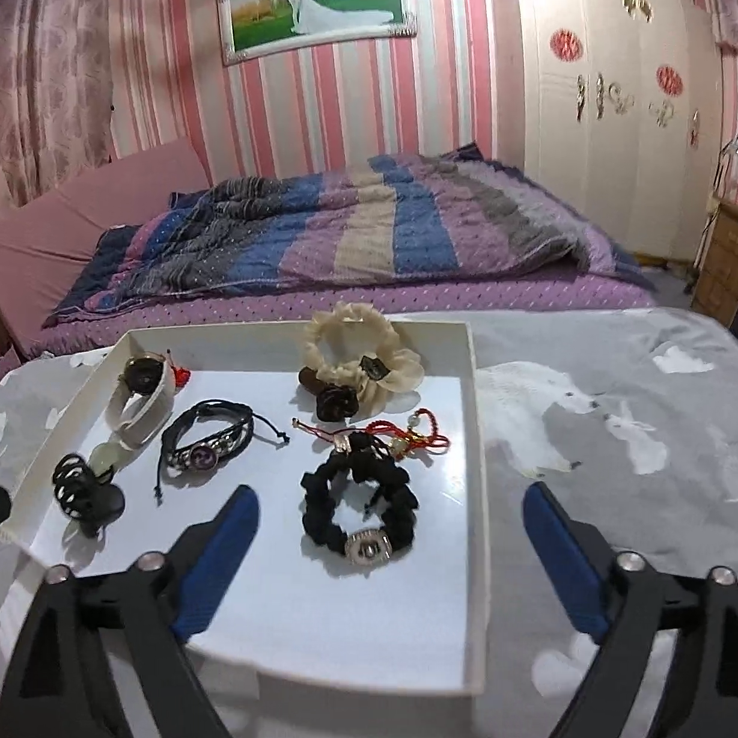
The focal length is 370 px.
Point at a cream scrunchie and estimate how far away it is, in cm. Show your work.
Pixel: (405, 369)
Edge pixels: (316, 312), (396, 392)
Apparent size = √((396 − 316)² + (392 − 312)²) = 113 px
Real size ≈ 8.4 cm
Depth = focal length × real size ÷ apparent size = 370 × 8.4 ÷ 113 = 27.5 cm
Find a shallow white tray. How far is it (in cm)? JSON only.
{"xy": [405, 627], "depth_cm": 15.2}
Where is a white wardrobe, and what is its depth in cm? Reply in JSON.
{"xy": [649, 143], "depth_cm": 153.1}
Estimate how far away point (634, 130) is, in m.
1.501
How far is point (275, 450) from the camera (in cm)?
23.7
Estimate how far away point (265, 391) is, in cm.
27.9
